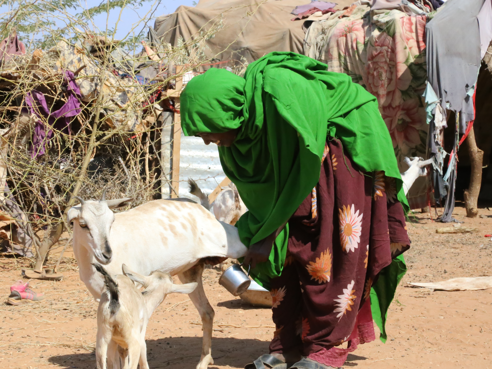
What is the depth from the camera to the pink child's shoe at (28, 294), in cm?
552.7
